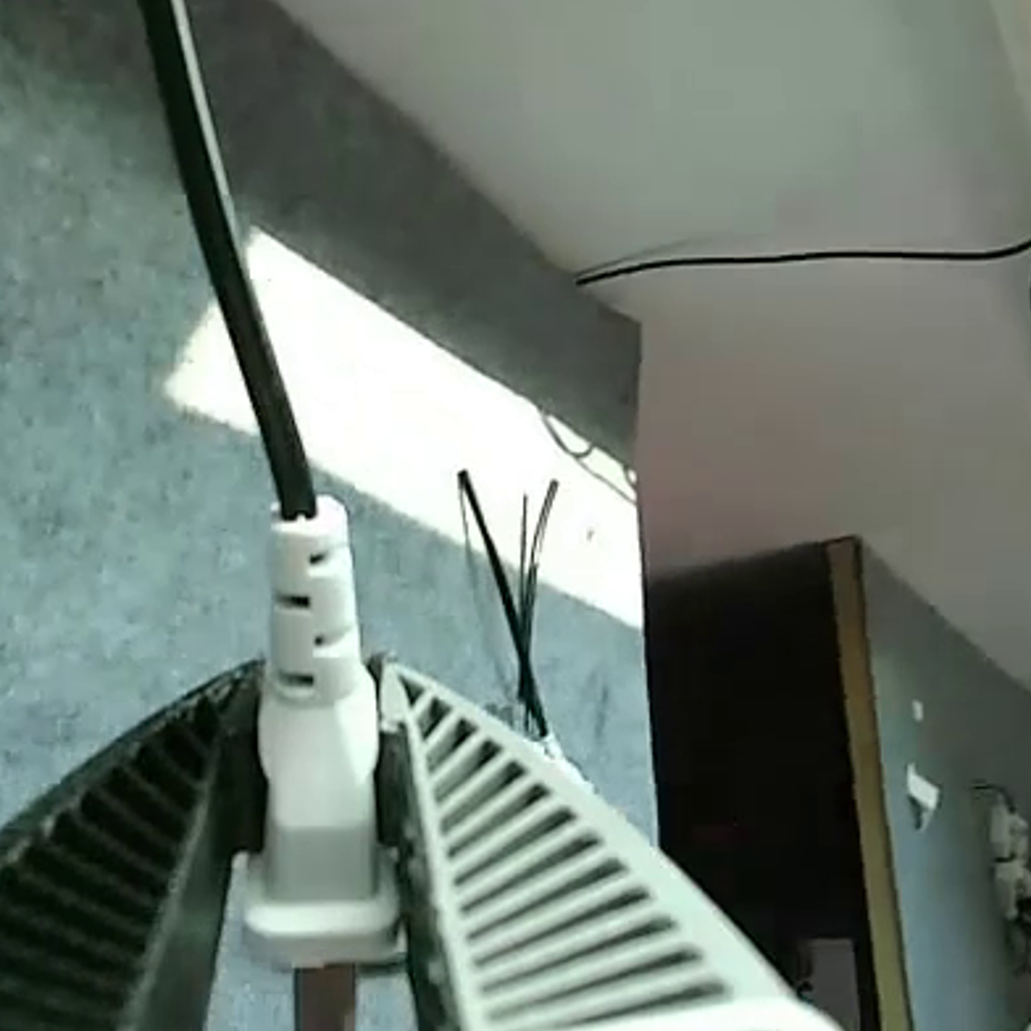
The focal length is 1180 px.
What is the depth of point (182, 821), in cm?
10.7
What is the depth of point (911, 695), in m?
1.067
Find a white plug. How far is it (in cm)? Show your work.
Location: (322, 906)
Edges: (322, 498), (322, 963)
Apparent span = 963 - 498 = 465 px
True span ≈ 4.6 cm
Distance from the camera = focal length · true span / apparent span = 1180 · 4.6 / 465 = 11.7 cm
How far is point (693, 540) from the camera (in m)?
0.994
